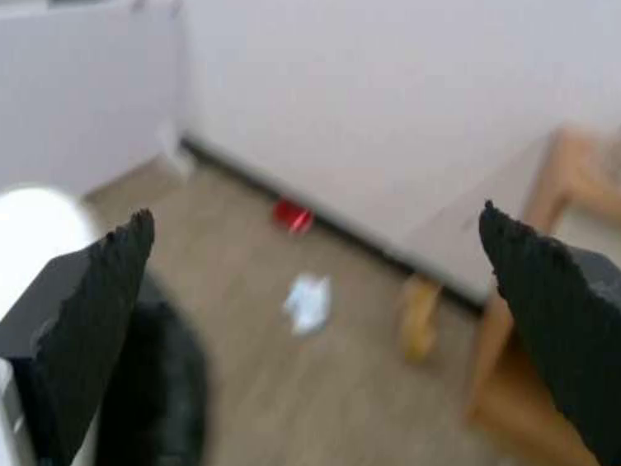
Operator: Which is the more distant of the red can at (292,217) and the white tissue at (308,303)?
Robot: The red can.
